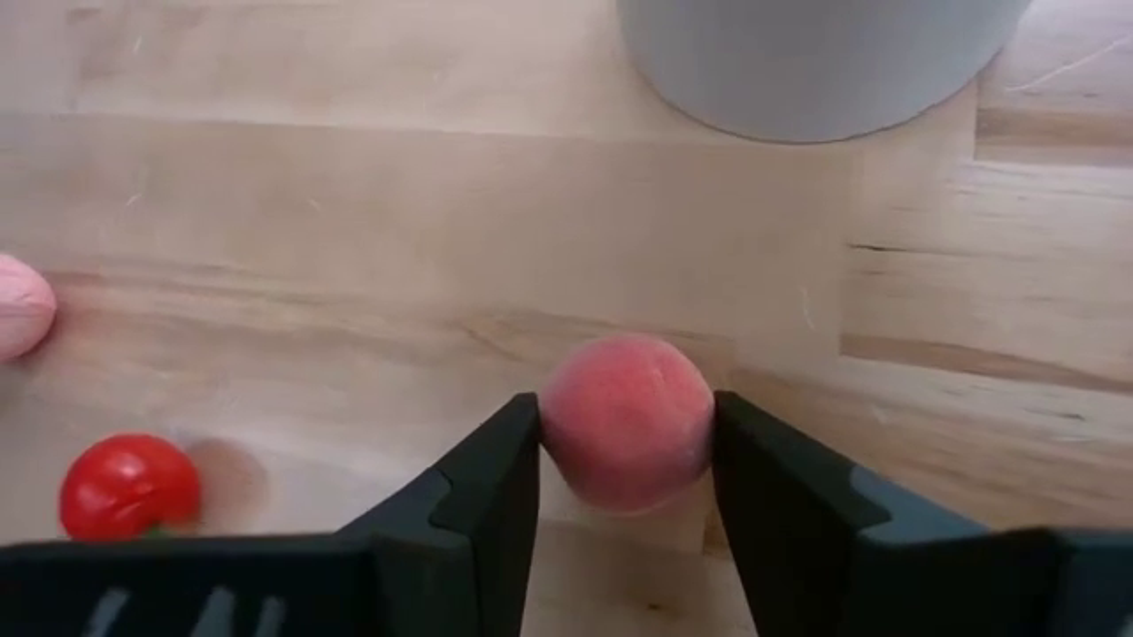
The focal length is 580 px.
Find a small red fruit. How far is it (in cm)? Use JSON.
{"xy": [130, 487], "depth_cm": 12.7}
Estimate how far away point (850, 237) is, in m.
0.12
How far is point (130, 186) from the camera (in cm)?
17.9
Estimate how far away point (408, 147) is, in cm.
15.8
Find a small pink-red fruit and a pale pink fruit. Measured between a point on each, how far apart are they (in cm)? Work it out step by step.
Small pink-red fruit: pixel (627, 422), depth: about 9.4 cm
Pale pink fruit: pixel (22, 305), depth: about 15.7 cm
Offset across the image: about 16.3 cm
Depth offset = 15.7 - 9.4 = 6.3 cm
Distance = sqrt(offset across the image^2 + depth offset^2) = sqrt(16.3^2 + 6.3^2) = 17.5 cm
